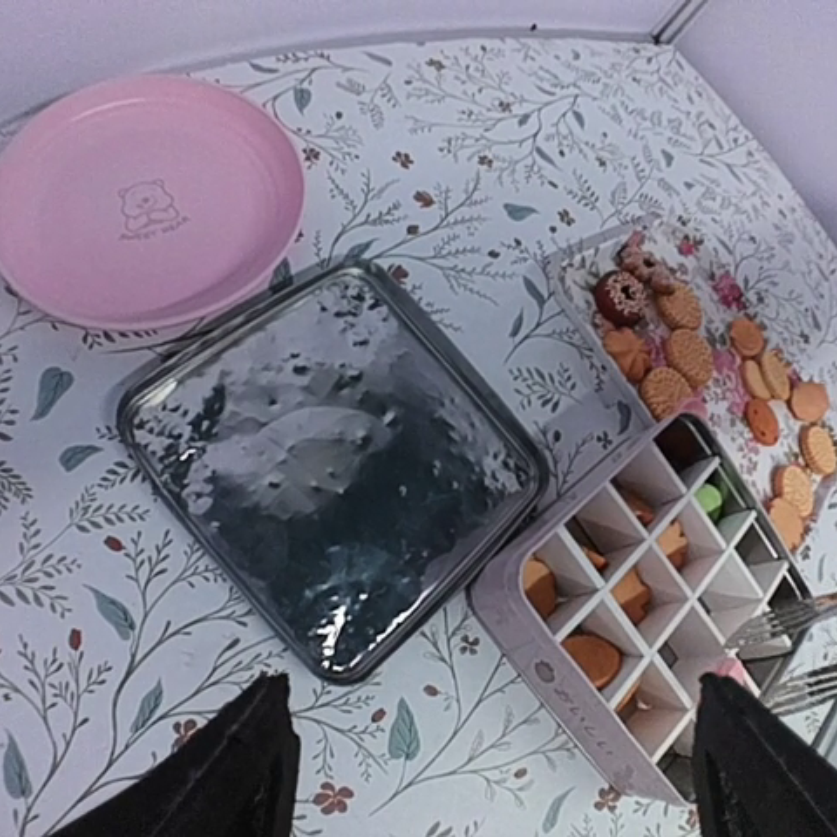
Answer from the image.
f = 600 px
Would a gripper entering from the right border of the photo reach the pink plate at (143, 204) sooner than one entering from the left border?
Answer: no
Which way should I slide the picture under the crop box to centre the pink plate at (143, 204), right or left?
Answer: right
